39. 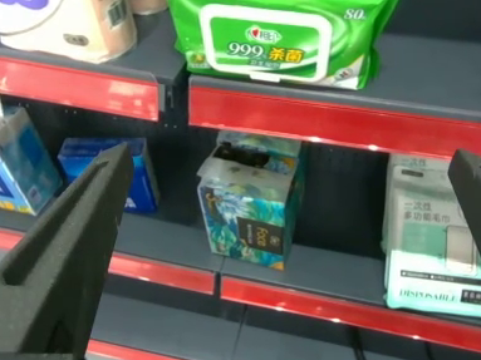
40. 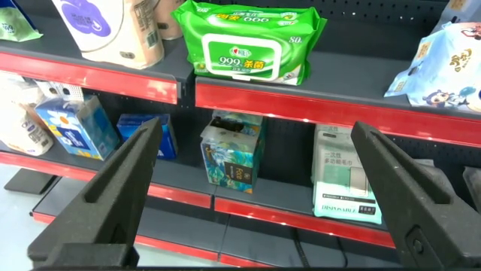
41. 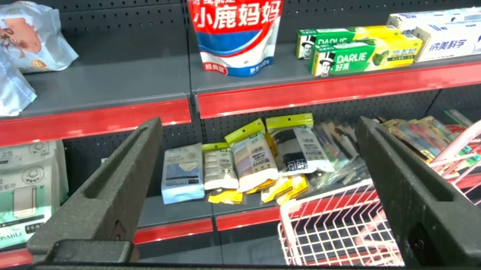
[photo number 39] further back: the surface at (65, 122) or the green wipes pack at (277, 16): The surface at (65, 122)
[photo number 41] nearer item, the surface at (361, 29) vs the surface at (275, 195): The surface at (361, 29)
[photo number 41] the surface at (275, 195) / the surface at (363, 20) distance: 20.3 inches
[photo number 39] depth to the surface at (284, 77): 15.5 inches
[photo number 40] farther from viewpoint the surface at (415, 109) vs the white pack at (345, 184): The white pack at (345, 184)
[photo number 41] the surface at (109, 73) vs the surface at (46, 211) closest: The surface at (109, 73)
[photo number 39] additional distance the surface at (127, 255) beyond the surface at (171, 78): 11.9 inches
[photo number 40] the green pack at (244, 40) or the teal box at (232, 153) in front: The green pack
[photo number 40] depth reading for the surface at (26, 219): 45.3 inches
